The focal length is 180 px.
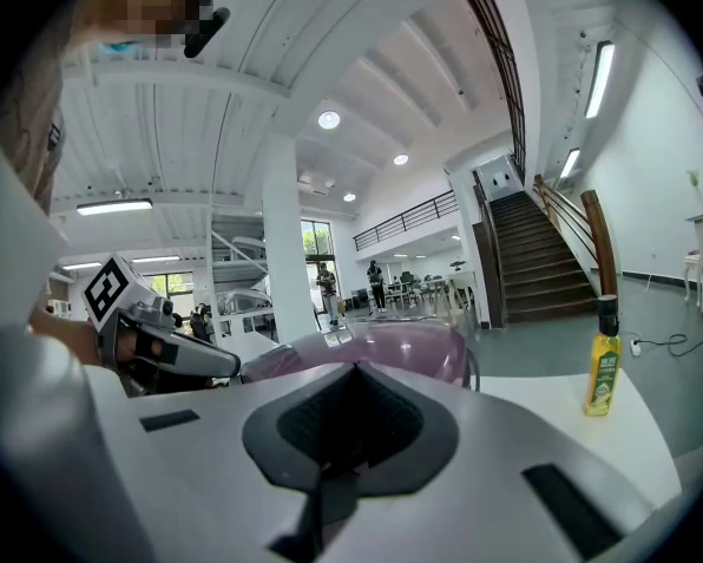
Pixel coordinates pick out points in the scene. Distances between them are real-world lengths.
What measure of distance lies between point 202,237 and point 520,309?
6176 mm

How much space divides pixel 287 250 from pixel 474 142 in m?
7.161

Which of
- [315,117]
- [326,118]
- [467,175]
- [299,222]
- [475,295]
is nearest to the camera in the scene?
[299,222]

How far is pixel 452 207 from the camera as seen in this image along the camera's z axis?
5450 millimetres

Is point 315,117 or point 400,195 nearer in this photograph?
point 315,117

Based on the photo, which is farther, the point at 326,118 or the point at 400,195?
the point at 400,195

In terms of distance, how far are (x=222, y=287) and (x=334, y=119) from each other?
4.425 metres

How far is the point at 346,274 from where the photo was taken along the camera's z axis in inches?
313.80

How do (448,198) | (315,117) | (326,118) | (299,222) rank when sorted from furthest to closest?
1. (448,198)
2. (315,117)
3. (326,118)
4. (299,222)

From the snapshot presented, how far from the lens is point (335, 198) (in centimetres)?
778.5

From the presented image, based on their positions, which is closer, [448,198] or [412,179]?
[448,198]

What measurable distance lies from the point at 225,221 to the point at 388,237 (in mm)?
6738

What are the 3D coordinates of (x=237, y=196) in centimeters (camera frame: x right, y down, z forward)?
(-189.5, -138.9, 251.3)

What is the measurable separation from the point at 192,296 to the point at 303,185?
5.398 m

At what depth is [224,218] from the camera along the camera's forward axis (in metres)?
1.320

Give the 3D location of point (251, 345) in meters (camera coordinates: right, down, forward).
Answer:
(-1.266, 0.811, 2.052)

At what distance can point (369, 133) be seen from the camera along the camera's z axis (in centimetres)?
514.6

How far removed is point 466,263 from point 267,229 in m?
5.470

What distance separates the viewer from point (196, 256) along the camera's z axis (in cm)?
453.7

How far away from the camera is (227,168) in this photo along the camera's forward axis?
1.858 m

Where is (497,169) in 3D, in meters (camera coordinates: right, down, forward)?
(5.395, -4.165, 4.774)

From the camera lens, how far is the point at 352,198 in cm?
767.3

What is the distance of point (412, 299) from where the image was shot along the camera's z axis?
5.659 meters
